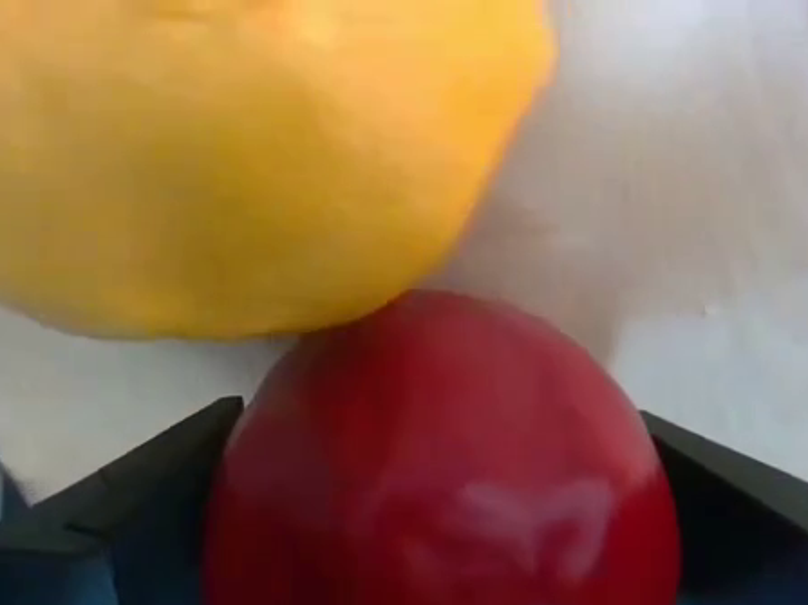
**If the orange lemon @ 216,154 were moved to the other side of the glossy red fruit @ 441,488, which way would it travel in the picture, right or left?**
right

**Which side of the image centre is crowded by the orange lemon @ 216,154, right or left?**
left

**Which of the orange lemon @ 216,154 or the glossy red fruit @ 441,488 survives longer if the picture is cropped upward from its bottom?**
the orange lemon

